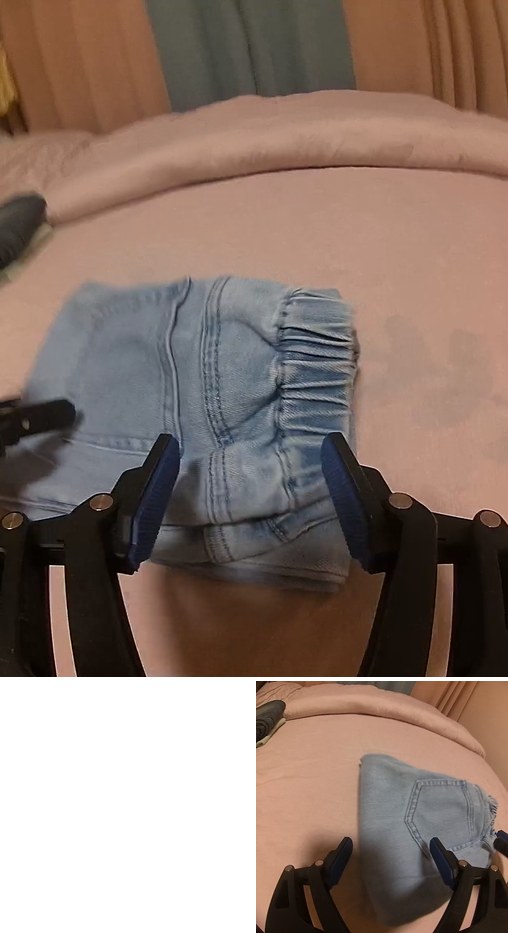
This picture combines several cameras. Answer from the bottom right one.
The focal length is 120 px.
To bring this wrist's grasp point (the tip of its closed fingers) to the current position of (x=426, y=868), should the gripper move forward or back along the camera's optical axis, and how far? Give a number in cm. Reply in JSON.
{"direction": "back", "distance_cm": 2.6}

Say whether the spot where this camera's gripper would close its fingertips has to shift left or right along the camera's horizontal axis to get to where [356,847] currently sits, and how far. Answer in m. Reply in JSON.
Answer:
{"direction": "left", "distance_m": 0.039}

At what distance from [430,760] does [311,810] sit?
0.274m

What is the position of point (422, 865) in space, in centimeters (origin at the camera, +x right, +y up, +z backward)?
(4.0, -5.9, -10.5)

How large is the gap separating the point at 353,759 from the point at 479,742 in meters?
1.369

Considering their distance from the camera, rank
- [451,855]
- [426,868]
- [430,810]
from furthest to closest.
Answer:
[430,810]
[426,868]
[451,855]

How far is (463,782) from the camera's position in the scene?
0.445 feet

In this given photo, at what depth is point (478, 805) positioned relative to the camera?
128 millimetres

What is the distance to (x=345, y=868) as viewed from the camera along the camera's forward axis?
103mm

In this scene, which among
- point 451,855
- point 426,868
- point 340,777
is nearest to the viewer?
point 451,855

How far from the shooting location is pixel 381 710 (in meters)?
0.349

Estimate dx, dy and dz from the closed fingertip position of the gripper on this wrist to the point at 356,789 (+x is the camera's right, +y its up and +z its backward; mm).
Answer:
(-46, 58, -29)

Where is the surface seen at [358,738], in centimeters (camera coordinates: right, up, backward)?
(-5.7, 16.0, -24.2)

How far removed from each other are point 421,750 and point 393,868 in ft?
0.967

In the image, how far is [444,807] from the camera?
12.9 centimetres

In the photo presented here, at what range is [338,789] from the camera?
0.152 meters

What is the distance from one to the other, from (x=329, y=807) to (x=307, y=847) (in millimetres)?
55

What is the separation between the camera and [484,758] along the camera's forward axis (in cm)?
56.8

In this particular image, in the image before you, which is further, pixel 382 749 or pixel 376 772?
pixel 382 749

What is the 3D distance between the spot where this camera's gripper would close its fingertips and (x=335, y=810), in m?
0.074

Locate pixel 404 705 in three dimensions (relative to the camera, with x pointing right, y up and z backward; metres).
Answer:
(0.081, 0.427, -0.360)

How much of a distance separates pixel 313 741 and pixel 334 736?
1.98 inches

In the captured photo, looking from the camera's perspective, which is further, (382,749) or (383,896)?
(382,749)

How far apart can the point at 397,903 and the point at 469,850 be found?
0.117 metres

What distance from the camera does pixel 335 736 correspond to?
228 millimetres

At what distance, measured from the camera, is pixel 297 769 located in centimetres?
15.3
